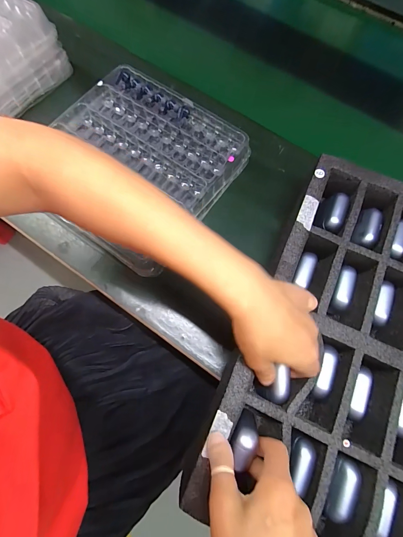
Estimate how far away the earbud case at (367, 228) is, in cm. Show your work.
Opposite edges: (376, 208), (361, 246)
True size ≈ 5.3 cm
Size in pixels = √((376 − 361)² + (246 − 208)²) = 41 px
Focal length ≈ 270 px
Depth = focal length × true size / size in pixels = 270 × 5.3 / 41 = 34.9 cm
